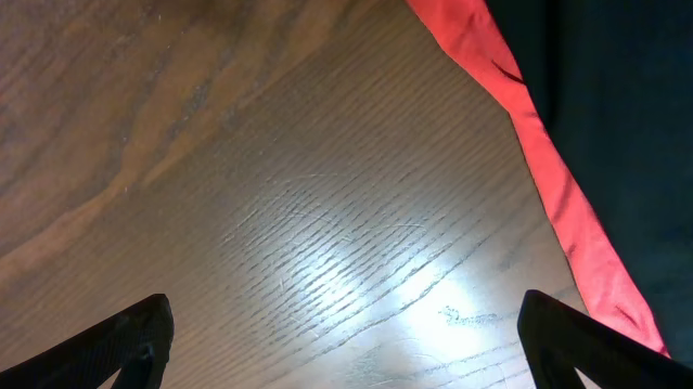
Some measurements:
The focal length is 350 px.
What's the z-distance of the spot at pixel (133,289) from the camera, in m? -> 0.232 metres
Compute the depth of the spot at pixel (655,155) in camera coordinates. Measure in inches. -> 8.1 inches
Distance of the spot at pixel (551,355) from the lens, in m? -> 0.083 metres
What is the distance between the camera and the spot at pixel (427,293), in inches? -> 9.3 inches
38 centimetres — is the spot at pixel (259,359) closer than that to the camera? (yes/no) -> yes
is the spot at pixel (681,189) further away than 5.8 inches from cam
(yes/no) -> yes
